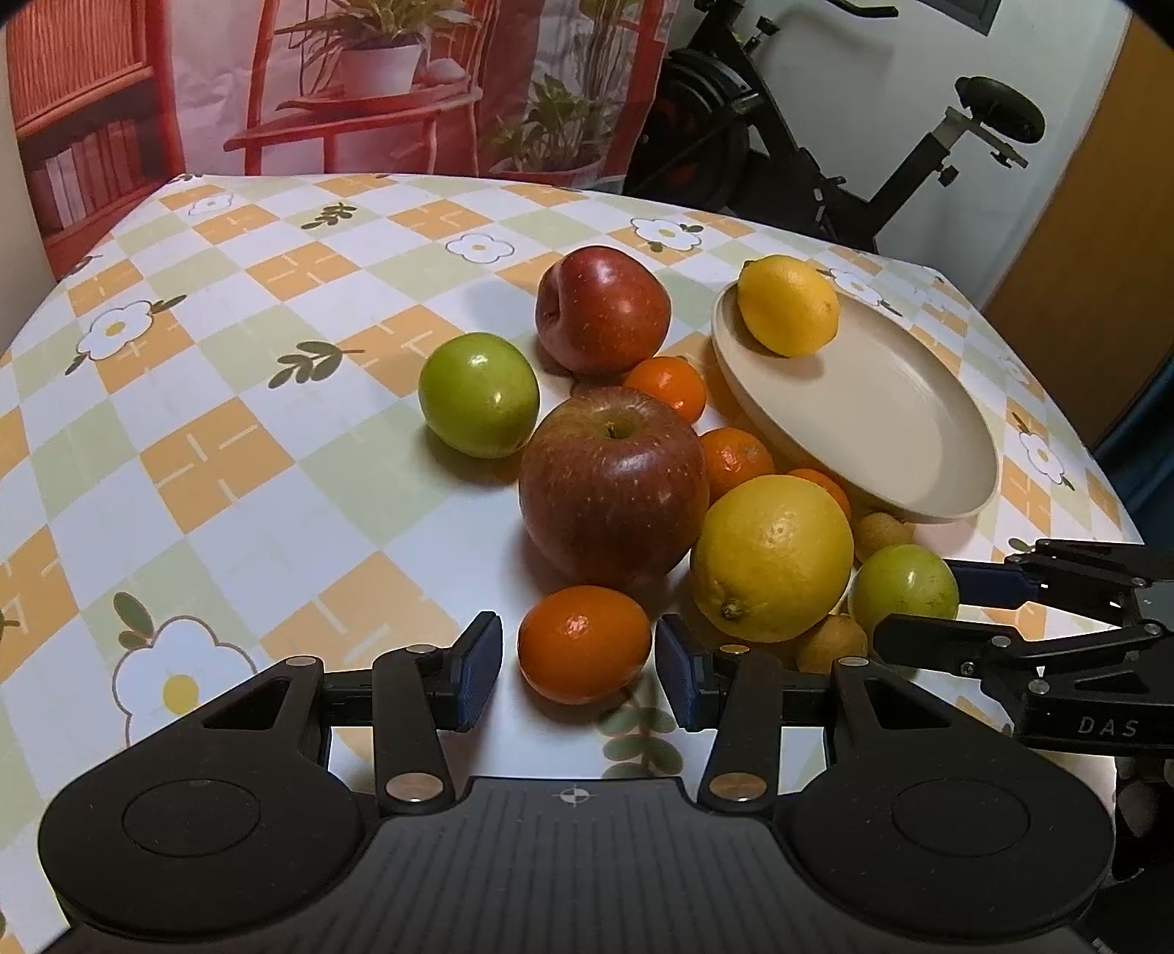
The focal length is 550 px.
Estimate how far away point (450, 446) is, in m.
0.222
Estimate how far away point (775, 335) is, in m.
0.285
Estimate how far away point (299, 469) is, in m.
0.200
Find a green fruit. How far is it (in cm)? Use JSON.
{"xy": [478, 385], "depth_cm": 19.2}
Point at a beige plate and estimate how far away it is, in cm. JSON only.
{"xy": [870, 405], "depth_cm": 29.6}
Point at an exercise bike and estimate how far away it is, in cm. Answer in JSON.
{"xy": [695, 157], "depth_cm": 115.8}
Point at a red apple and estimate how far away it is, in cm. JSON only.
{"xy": [613, 485], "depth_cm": 15.6}
